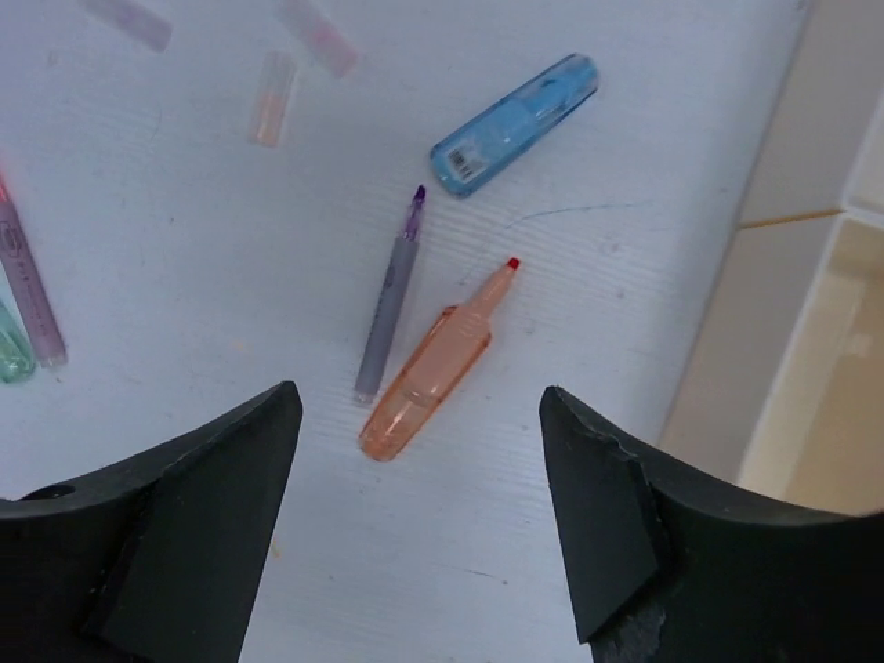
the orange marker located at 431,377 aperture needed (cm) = 2.6
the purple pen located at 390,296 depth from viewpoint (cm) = 25.6
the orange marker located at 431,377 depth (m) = 0.255
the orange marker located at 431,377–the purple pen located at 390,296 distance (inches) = 1.7
